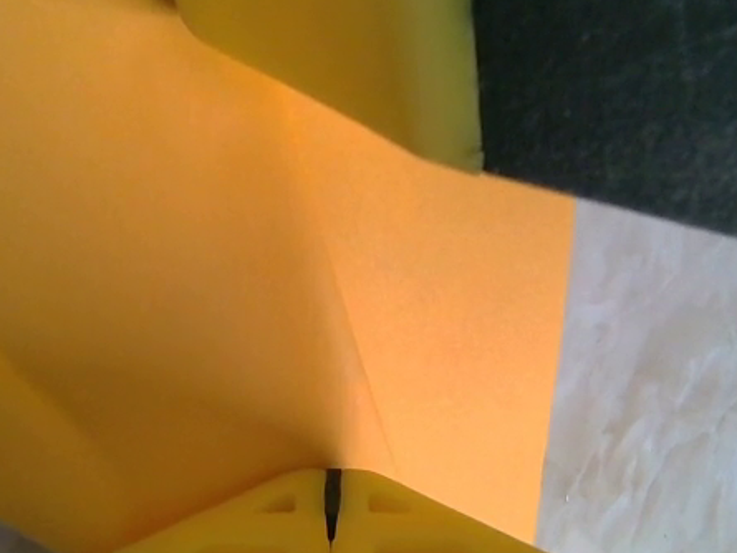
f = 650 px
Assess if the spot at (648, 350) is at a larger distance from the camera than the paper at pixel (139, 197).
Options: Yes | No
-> Yes
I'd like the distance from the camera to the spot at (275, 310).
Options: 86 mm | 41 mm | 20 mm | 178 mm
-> 86 mm
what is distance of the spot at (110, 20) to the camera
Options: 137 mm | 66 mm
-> 66 mm
